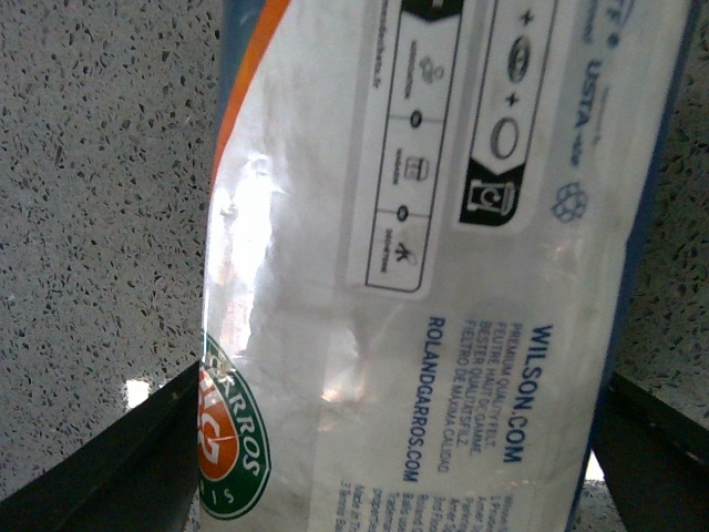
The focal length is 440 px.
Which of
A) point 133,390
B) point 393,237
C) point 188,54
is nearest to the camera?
point 393,237

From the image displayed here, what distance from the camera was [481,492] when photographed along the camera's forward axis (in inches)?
2.70

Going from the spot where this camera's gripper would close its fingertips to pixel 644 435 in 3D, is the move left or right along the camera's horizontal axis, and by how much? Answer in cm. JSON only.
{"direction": "right", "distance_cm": 4.4}

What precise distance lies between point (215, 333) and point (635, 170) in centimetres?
6.7

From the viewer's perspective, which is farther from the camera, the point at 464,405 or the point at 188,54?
the point at 188,54

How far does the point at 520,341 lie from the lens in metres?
0.063

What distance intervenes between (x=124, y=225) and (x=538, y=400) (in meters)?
0.139

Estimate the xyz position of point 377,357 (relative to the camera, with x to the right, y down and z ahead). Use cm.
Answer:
(0.3, 1.3, 6.5)

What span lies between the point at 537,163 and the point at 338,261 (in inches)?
1.17

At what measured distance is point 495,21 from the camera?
0.176ft

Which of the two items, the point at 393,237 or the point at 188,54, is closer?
the point at 393,237

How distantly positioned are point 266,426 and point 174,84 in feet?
0.369

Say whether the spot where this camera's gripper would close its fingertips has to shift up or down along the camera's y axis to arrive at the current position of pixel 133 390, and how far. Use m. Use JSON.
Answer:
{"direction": "down", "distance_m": 0.021}

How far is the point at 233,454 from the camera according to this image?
0.238 feet

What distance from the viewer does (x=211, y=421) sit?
0.241 ft

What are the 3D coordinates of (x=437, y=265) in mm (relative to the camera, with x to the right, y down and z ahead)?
(11, -1, 61)

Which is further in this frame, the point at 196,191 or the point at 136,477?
the point at 196,191

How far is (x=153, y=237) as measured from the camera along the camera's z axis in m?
0.147

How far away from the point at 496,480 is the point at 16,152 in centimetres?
18.7

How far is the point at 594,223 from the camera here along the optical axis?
2.40 inches

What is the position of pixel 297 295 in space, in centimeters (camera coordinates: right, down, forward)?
(-0.9, 0.4, 6.5)

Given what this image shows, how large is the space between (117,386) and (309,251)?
0.135m

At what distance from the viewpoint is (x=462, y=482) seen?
2.69 inches

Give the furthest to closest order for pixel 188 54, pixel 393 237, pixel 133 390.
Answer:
pixel 133 390
pixel 188 54
pixel 393 237

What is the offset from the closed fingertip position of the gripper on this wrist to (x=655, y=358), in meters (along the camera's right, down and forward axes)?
(0.071, 0.000, 0.014)

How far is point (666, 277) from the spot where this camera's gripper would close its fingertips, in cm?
7.4

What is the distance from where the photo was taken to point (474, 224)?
5.9 cm
